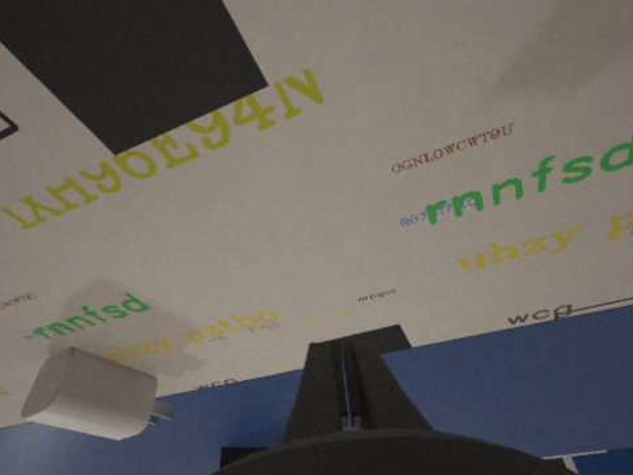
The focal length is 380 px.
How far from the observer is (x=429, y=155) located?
0.321 ft

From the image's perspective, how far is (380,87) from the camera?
84 millimetres

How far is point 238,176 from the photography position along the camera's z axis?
10.0cm

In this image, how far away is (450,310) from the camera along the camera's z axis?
0.157 metres

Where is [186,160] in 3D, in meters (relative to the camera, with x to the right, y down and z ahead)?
(-0.033, -0.020, 0.096)

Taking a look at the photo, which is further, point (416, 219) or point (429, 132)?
point (416, 219)

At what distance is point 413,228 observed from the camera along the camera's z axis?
0.119 meters

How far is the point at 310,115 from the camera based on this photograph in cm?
8.8

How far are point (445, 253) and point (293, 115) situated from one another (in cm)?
7.2

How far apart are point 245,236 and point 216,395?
0.454 ft

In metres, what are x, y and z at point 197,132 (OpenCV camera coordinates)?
(-0.028, -0.025, 0.090)

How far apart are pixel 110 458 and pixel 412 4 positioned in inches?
15.12

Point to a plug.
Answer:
[94,396]

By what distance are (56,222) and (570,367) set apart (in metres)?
0.246

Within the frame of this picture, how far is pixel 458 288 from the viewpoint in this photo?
5.70 inches

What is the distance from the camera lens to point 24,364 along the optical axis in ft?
0.588

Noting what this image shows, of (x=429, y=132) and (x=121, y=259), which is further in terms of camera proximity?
(x=121, y=259)
